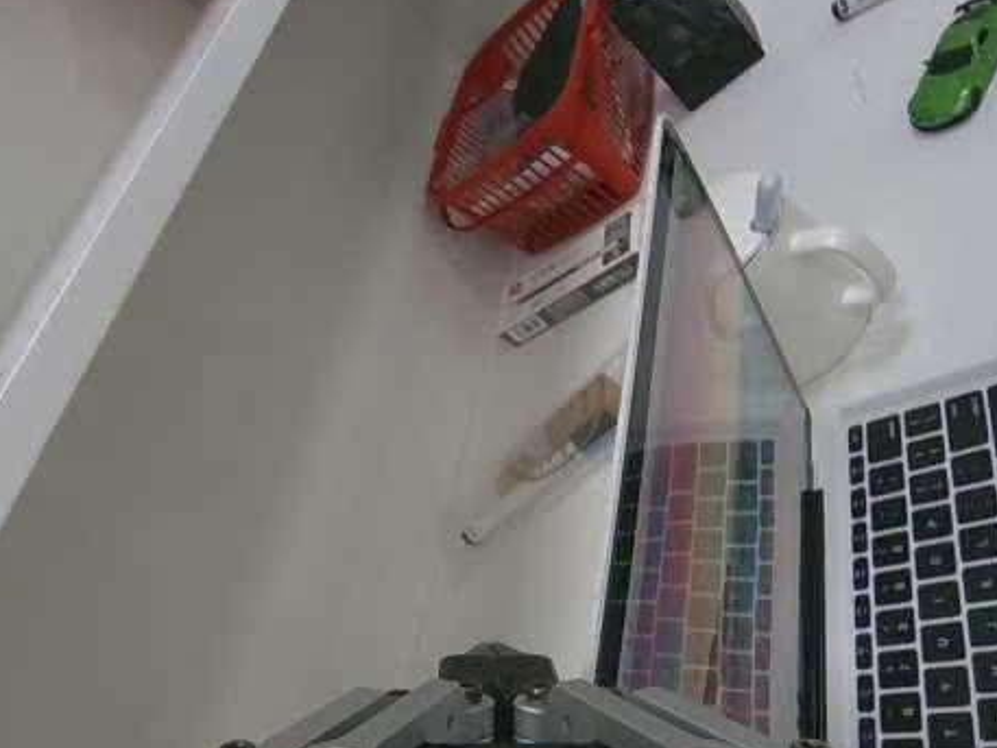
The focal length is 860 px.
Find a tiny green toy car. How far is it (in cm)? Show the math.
Pixel: (967, 55)
Endpoints: (936, 48), (991, 78)
Apparent size = √((991 - 936)² + (78 - 48)²) = 63 px
Real size ≈ 3.8 cm
Distance = focal length × real size / apparent size = 860 × 3.8 / 63 = 51.9 cm
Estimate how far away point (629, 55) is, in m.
0.732
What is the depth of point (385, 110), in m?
0.782
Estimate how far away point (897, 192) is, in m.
0.504
